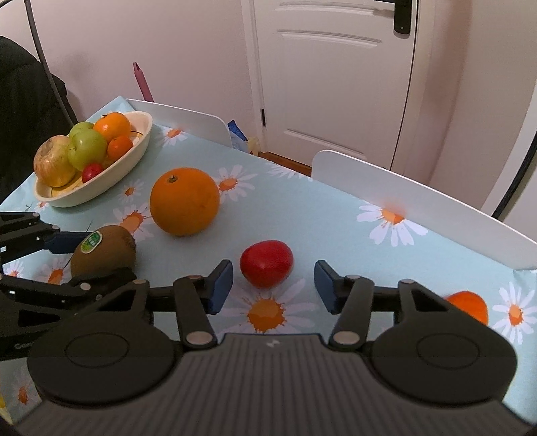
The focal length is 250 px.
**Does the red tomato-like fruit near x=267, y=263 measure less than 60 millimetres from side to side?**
Yes.

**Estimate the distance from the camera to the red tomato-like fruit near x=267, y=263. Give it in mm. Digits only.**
152

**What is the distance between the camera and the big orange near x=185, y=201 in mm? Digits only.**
175

